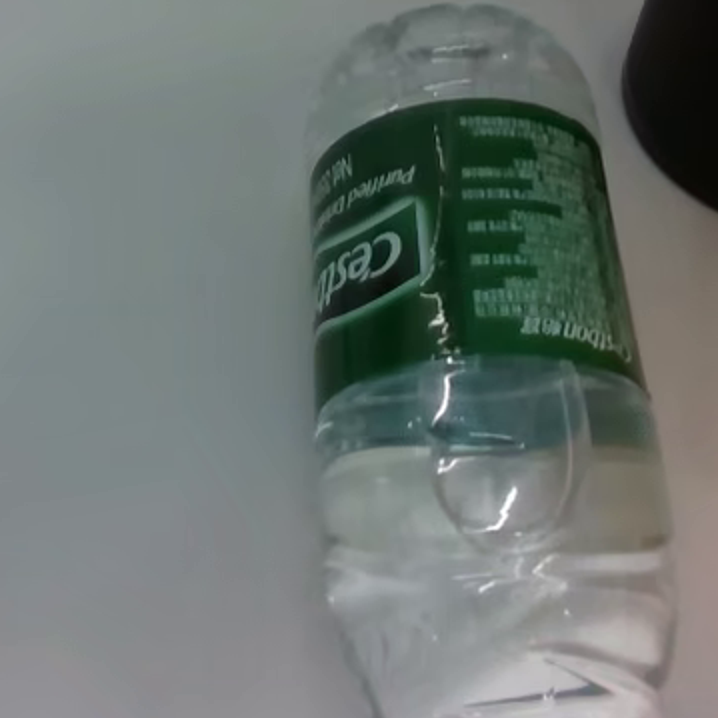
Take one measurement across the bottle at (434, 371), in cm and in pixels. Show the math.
True size: about 5.7 cm
Edges: (316, 380), (639, 358)
Size in pixels = sqrt((639 - 316)^2 + (380 - 358)^2) = 324 px
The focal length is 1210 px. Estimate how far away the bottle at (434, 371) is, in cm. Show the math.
Distance = focal length * true size / size in pixels = 1210 * 5.7 / 324 = 21.3 cm
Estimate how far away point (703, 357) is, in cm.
26.1
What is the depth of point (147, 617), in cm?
24.2
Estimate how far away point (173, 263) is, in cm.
28.4
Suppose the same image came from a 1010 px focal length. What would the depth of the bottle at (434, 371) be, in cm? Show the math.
Distance = focal length * true size / size in pixels = 1010 * 5.7 / 324 = 17.8 cm
